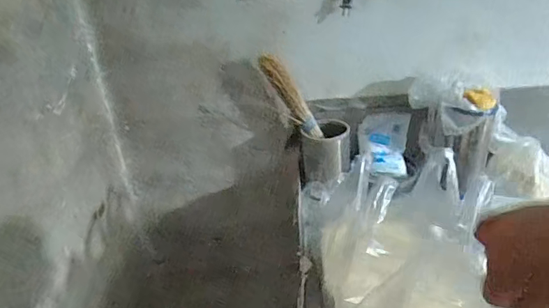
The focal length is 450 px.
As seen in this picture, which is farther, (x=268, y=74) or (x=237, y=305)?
(x=237, y=305)

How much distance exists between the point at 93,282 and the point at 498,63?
3.530 ft

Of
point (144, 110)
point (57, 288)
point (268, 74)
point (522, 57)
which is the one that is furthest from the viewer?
point (522, 57)

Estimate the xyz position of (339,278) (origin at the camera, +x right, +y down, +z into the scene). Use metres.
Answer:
(0.098, 0.188, 0.674)

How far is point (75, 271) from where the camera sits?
30.85 inches

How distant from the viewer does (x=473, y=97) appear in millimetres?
834

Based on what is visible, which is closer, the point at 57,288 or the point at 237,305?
the point at 57,288

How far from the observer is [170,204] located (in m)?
1.081

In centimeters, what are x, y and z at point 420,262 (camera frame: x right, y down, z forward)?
(19.1, 14.2, 58.3)

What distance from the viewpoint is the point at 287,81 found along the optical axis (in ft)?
2.892

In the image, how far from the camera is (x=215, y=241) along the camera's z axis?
117.0cm

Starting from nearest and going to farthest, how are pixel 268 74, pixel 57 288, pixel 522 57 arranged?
1. pixel 57 288
2. pixel 268 74
3. pixel 522 57

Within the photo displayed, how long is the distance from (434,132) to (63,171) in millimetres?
709

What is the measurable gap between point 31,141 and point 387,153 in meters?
0.668

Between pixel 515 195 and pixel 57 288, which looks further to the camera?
pixel 515 195

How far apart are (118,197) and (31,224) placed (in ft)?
1.045

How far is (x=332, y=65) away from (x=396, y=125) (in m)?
0.197

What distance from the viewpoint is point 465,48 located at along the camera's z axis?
3.635 ft

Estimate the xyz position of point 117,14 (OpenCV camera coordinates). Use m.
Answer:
(-0.311, -0.277, 0.885)

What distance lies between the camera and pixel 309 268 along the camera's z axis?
740mm

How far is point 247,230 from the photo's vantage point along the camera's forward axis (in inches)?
46.30

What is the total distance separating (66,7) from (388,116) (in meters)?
0.663

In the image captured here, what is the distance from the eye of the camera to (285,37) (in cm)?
93.6
